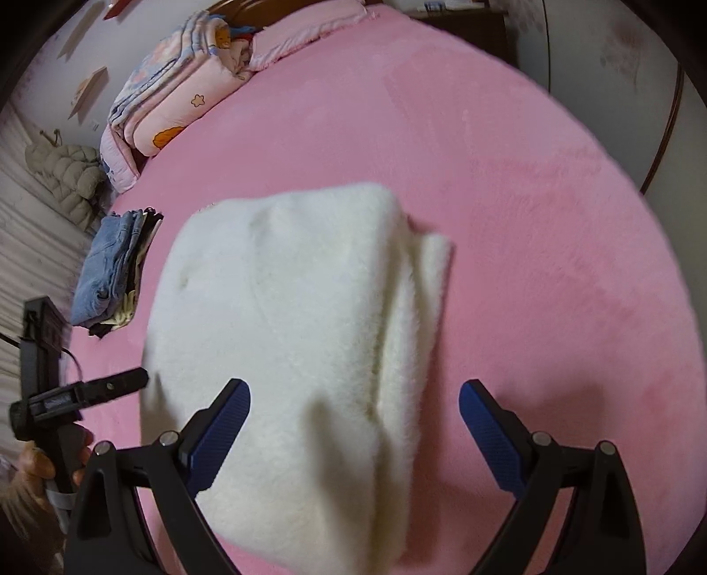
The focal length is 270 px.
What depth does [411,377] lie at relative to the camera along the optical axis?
15.4 cm

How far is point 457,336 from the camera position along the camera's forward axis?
0.556 ft

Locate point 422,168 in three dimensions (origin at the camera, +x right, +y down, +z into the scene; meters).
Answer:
(0.069, -0.136, 0.240)

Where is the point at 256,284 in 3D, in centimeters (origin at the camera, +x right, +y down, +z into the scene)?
(-7.2, -1.5, 19.1)

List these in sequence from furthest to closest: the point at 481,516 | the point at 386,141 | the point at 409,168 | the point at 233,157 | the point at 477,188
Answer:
the point at 233,157
the point at 386,141
the point at 409,168
the point at 477,188
the point at 481,516

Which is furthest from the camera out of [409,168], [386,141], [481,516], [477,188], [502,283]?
[386,141]

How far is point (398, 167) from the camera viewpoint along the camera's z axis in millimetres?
252

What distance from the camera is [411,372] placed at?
15.5 cm

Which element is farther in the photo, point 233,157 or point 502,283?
point 233,157

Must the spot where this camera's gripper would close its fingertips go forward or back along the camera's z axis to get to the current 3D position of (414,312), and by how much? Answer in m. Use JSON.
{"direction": "forward", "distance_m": 0.038}

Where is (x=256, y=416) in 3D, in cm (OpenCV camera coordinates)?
(-6.2, 7.2, 15.3)

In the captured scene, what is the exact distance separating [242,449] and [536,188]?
310 mm

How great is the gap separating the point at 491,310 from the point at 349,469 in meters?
0.134

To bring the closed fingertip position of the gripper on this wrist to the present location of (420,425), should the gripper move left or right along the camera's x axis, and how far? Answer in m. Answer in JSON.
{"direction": "right", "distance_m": 0.041}

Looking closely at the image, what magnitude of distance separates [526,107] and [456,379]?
34.7 centimetres

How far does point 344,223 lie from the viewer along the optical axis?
0.179 meters

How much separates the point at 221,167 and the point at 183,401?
0.468m

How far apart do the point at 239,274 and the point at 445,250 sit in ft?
0.534

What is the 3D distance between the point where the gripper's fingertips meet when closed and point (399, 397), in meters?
0.037

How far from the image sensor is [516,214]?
18.4 cm

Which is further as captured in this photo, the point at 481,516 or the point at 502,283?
the point at 502,283

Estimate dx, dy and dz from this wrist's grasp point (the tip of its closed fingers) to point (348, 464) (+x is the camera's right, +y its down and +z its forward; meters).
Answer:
(-0.004, 0.050, -0.002)

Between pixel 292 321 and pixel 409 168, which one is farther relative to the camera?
pixel 409 168

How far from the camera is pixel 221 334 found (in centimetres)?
18.8

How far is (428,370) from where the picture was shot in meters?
0.168

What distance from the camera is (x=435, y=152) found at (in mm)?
242

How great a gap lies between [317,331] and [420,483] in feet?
0.389
